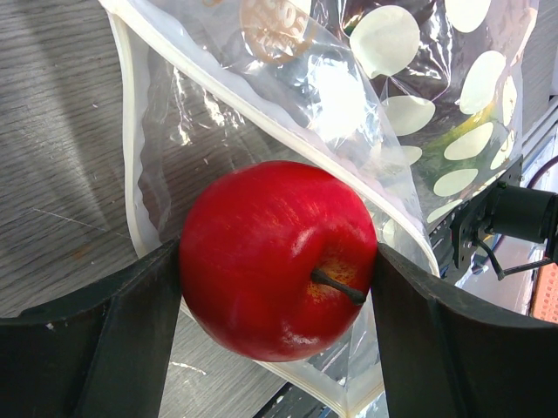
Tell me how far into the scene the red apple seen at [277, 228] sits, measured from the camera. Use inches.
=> 4.2 in from the camera.
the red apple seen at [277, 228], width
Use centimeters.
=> 6.9 cm, roughly.
